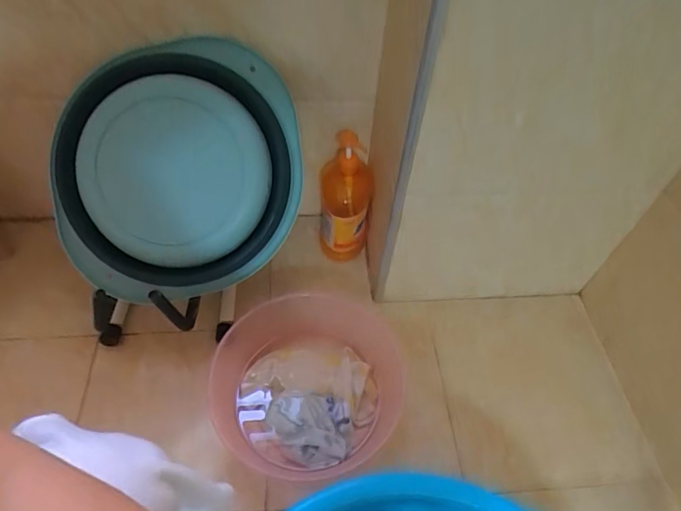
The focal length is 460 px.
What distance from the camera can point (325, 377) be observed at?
2.480 ft

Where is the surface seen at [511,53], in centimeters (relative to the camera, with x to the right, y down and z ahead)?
(18.9, -22.3, 50.8)

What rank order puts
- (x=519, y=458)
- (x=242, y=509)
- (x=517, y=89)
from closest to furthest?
(x=517, y=89), (x=242, y=509), (x=519, y=458)

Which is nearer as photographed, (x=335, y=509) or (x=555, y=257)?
(x=335, y=509)

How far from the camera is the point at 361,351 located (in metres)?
0.775

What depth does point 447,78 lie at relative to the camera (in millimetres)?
536

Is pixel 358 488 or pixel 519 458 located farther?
pixel 519 458

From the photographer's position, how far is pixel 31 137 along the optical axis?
0.767 metres

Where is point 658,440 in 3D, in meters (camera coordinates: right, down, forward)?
(0.489, 0.284, 0.705)

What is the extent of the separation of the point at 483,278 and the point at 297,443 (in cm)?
44.0

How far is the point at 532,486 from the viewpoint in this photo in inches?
27.71

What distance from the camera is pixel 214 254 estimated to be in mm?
693

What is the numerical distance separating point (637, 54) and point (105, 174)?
71.3 centimetres

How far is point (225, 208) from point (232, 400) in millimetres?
284

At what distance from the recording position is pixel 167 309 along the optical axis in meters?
0.641

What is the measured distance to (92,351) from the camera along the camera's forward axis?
0.807 metres

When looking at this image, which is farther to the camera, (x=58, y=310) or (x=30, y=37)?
(x=58, y=310)

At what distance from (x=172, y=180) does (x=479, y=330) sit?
601 mm

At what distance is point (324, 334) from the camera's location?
77.6 centimetres

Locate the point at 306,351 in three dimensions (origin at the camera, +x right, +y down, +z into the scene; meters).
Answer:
(-0.057, 0.161, 0.771)

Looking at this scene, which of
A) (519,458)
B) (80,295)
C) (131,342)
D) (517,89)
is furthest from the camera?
(80,295)

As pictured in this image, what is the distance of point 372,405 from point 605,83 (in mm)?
556

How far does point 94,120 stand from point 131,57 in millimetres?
111
